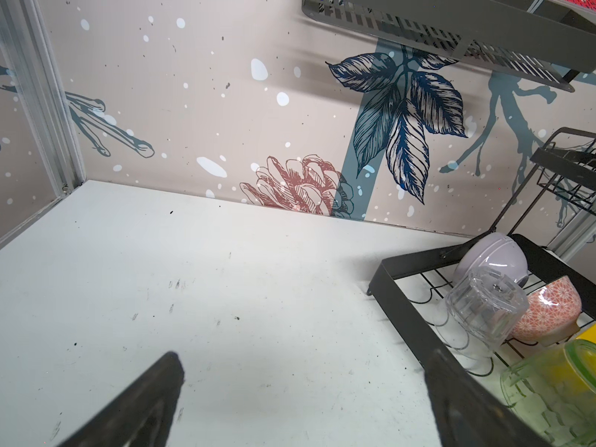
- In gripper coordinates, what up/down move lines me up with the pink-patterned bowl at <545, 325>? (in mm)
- Down 189 millimeters
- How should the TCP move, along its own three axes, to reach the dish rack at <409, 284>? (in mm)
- Right 195 millimeters, down 211 millimeters and forward 286 millimeters
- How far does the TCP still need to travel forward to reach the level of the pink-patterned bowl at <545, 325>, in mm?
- Roughly 181 millimeters
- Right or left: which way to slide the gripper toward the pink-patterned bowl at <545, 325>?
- Right
